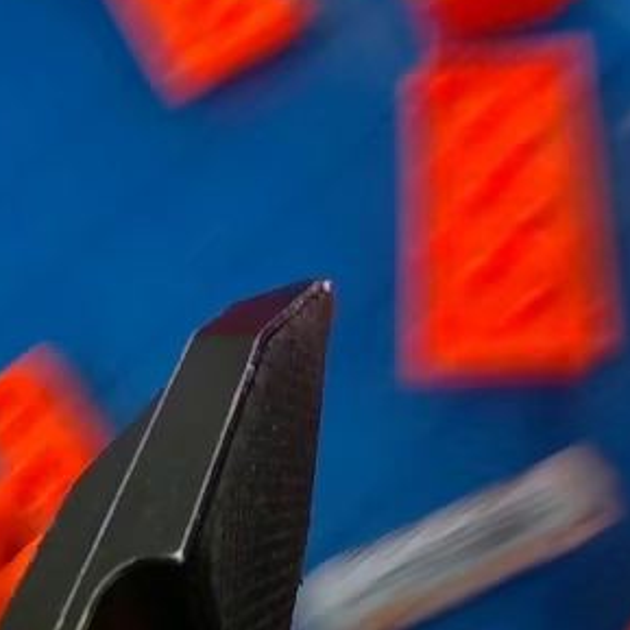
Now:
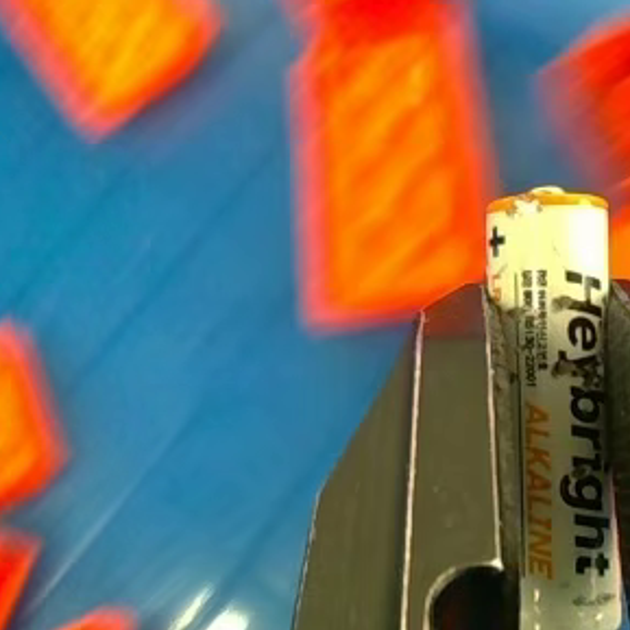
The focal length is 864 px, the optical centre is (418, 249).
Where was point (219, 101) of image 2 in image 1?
[319, 80]
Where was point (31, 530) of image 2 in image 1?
hidden
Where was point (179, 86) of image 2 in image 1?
[277, 57]
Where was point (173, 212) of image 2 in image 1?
[258, 199]
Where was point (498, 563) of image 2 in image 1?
on the gripper
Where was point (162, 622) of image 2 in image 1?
out of view
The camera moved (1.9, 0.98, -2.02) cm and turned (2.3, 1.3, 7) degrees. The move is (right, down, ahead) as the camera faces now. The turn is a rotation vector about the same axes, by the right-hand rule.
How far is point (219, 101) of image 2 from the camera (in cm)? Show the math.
Match in image 1: (319, 80)
Lens distortion: small
Without the rotation = (319, 80) rotated by (-2.3, -1.3, -7) degrees = (282, 130)
Shift in x = 282 − 219 = 63 px
Pixels from centre = 282 − 418 = -136 px
Depth = (focal length × move right − pixels from centre × move ahead) / shift = (864 × 1.9 − (-136) × (-2.02)) / 63 = (1641.6 − 274.72) / 63 = 1366.88 / 63 = 21.7 cm
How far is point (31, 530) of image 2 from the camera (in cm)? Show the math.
Match in image 1: hidden, so can't triangulate
Depth ≈ 17.6 cm
